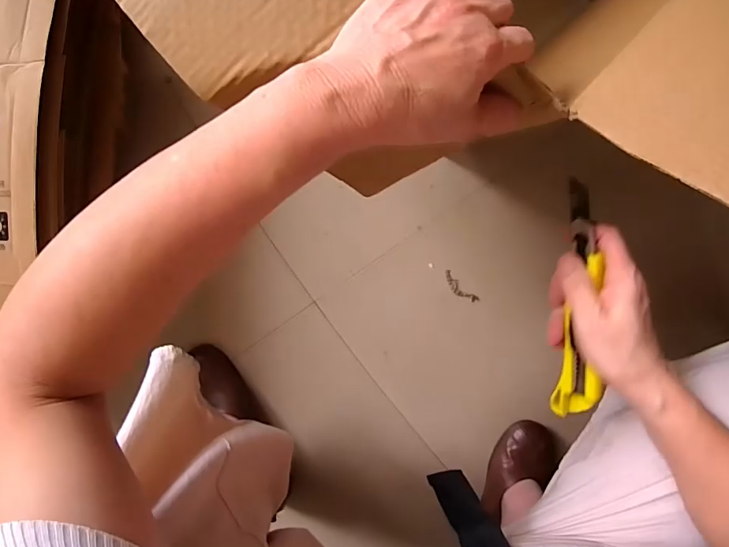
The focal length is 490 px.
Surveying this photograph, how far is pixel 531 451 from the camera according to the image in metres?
0.585

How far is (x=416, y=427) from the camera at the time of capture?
0.611 meters

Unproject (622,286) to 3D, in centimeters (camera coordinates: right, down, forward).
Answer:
(16.6, 1.0, 28.4)

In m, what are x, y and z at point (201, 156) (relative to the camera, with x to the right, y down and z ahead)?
(-0.072, -0.049, 0.199)

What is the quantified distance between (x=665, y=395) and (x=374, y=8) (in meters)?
0.295

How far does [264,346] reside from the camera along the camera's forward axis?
58.8 cm

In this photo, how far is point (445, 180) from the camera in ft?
1.842

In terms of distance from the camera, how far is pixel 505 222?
0.568 metres

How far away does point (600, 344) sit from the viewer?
286 mm

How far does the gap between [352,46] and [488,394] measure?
0.499 meters

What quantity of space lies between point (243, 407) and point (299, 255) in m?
0.200

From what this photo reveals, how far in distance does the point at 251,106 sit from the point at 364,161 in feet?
0.451

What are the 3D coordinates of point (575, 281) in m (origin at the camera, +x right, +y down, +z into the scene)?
(0.140, 0.006, 0.304)

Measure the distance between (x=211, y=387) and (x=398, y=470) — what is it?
0.266 metres

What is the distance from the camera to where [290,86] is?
0.672 feet

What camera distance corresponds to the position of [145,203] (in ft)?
0.631

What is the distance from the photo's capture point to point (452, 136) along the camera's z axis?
0.228 meters

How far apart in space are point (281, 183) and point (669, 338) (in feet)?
2.175
